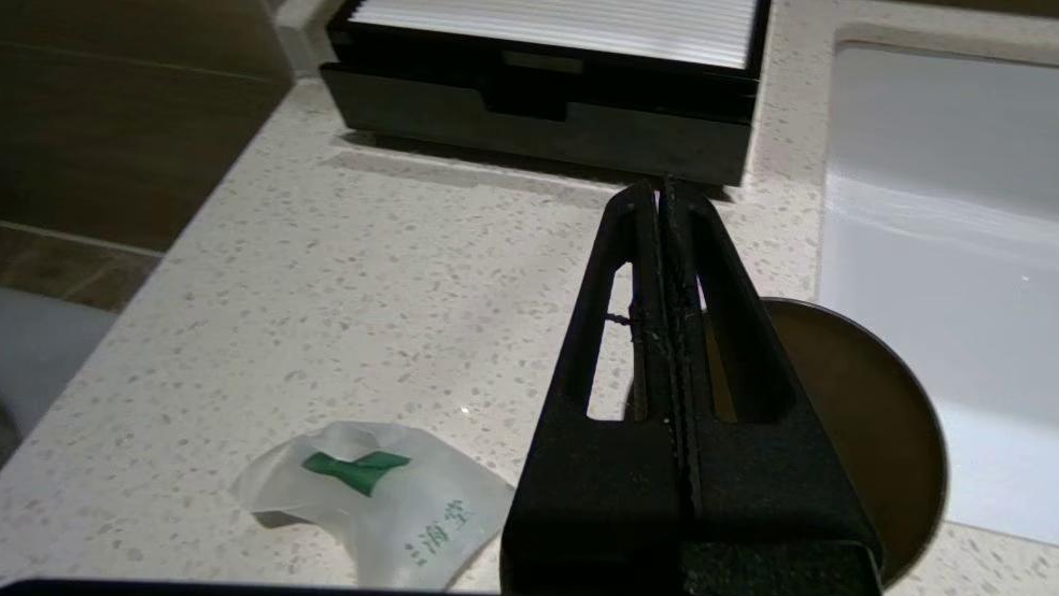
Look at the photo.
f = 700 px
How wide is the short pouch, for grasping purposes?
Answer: 0.050 m
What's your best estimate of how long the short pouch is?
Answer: 0.081 m
